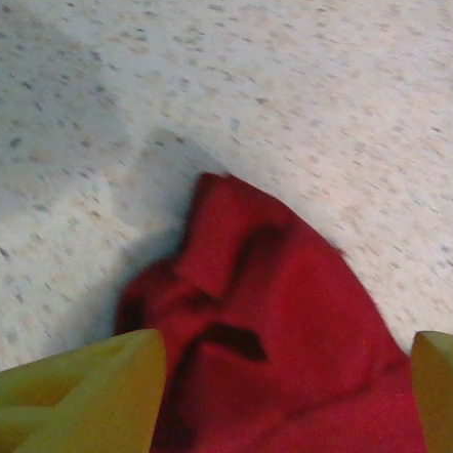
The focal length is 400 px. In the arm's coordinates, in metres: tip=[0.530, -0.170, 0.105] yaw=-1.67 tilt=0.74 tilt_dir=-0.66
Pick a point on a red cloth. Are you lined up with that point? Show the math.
Red cloth: pixel (286, 363)
Spot straight below the gripper: (210, 315)
Error right in the image ~ 0.033 m
Error up in the image ~ -0.022 m
Image right, in the arm's axes = (cos(yaw), sin(yaw)) = (cos(-1.67), sin(-1.67)) = (-0.099, -0.995)
Image up, in the arm's axes = (-sin(yaw), cos(yaw)) = (0.995, -0.099)
Move = error right * image right + error up * image up = 0.033 * (-0.099, -0.995) + (-0.022) * (0.995, -0.099) = (-0.025, -0.031) m
Target = tip + move = (0.530, -0.170) + (-0.025, -0.031) = (0.505, -0.201) m
Distance to move = sqrt((-0.025)**2 + (-0.031)**2) = 0.040 m
Lined up (within 0.02 m)? 0.040 >= 0.02, so no
